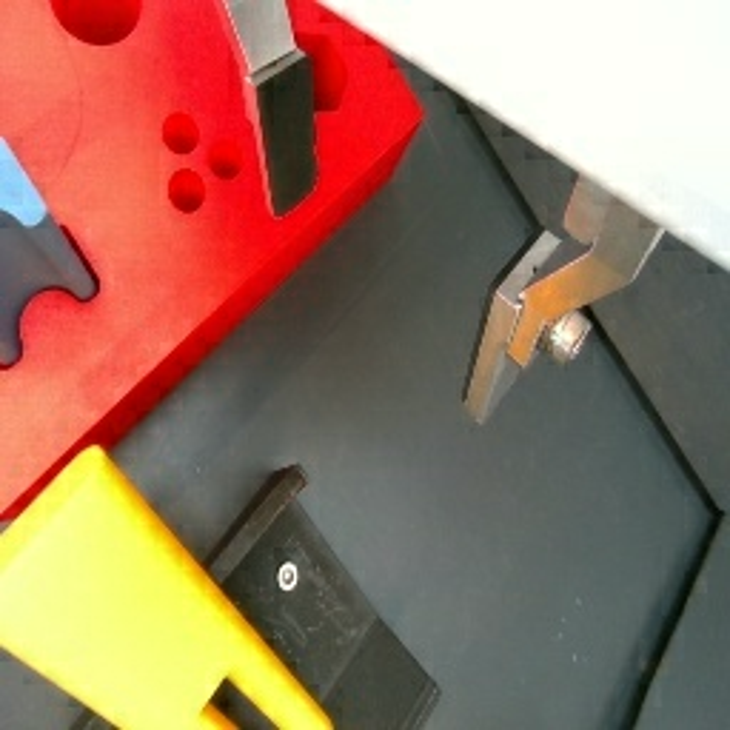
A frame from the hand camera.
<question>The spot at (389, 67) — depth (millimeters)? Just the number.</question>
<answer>227</answer>
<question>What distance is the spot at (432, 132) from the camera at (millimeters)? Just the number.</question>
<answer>290</answer>
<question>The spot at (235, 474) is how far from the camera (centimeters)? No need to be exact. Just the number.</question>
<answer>22</answer>
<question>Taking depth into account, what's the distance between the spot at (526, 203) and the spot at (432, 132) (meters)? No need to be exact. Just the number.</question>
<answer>0.07</answer>
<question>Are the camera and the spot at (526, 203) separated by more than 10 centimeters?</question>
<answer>Yes.</answer>
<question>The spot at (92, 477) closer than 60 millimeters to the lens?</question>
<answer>No.</answer>
